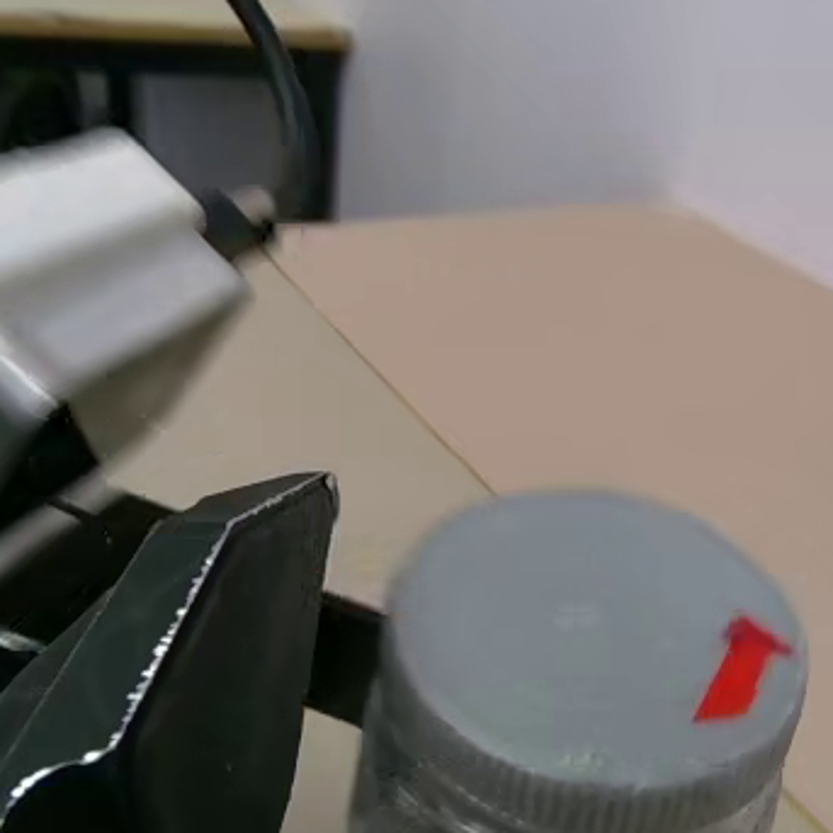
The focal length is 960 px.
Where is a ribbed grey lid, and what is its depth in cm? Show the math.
Pixel: (586, 664)
Edges: (389, 635), (802, 697)
Size in pixels = √((802 − 389)² + (697 − 635)²) = 418 px
True size ≈ 4.7 cm
Distance = focal length × true size ÷ size in pixels = 960 × 4.7 ÷ 418 = 10.8 cm
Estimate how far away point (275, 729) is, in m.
0.081
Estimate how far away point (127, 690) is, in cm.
6.1
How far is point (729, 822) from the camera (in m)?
0.102
